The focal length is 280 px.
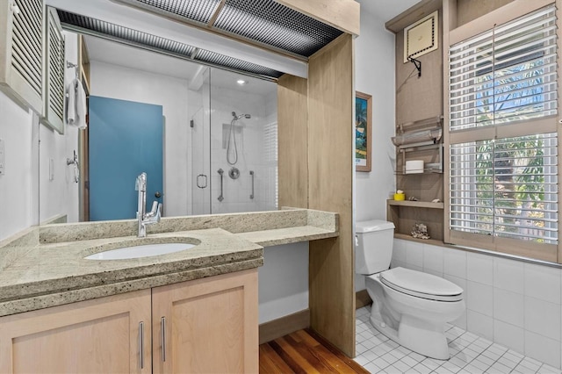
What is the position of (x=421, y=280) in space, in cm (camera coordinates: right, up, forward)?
(97, -64, 189)

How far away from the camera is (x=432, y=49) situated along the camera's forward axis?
2.35 metres

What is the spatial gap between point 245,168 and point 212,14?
938mm

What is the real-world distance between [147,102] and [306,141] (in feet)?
3.59

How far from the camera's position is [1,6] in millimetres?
788

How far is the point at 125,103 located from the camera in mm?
1502

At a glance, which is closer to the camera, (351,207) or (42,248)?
(42,248)

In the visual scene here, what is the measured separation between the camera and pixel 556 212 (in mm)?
1672

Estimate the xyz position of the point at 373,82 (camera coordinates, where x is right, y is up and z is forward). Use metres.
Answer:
(0.84, 0.95, 2.51)

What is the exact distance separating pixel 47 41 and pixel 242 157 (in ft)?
3.70

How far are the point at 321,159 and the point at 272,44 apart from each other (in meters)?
0.87

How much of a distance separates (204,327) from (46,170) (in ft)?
3.30

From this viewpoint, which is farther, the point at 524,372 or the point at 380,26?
the point at 380,26

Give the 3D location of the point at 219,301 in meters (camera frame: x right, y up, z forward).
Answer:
(-0.23, -0.43, 1.03)

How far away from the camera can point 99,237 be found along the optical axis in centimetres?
140

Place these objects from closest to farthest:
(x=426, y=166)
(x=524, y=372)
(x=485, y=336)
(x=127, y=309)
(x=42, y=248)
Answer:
(x=127, y=309) → (x=42, y=248) → (x=524, y=372) → (x=485, y=336) → (x=426, y=166)

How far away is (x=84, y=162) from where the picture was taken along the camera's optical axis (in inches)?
56.2

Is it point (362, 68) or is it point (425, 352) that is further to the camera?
point (362, 68)

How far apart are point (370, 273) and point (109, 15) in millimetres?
2317

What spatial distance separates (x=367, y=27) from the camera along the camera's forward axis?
8.04 feet

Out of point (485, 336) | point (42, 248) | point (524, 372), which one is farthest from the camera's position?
point (485, 336)

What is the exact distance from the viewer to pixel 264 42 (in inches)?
74.5

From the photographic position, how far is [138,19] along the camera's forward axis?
1476 millimetres
